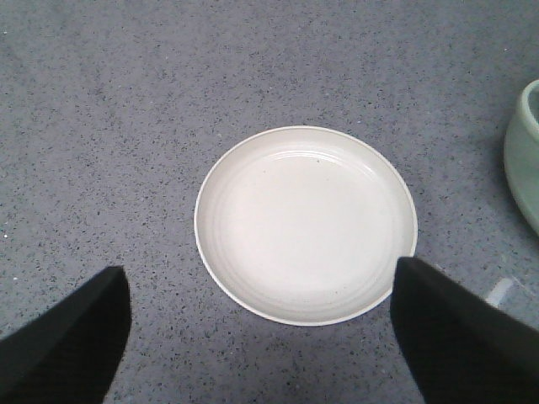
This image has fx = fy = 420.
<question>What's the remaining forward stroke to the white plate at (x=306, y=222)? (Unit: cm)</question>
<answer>That'd be 24.8cm.</answer>
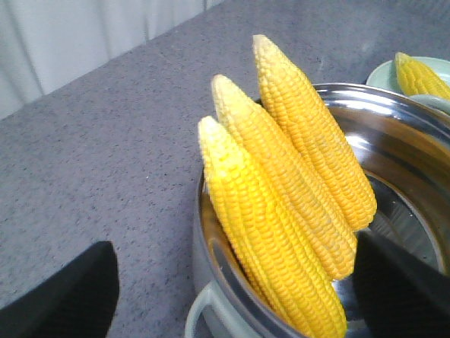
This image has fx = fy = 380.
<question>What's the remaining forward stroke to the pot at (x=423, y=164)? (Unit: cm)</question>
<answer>That'd be 21.0cm.</answer>
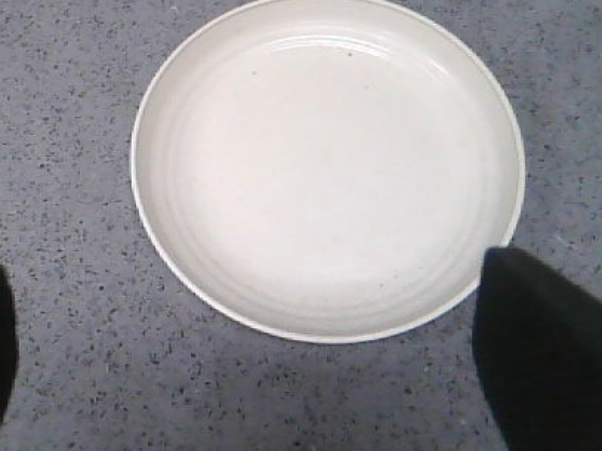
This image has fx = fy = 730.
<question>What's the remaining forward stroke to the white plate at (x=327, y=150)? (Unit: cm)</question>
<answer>That'd be 25.7cm.</answer>
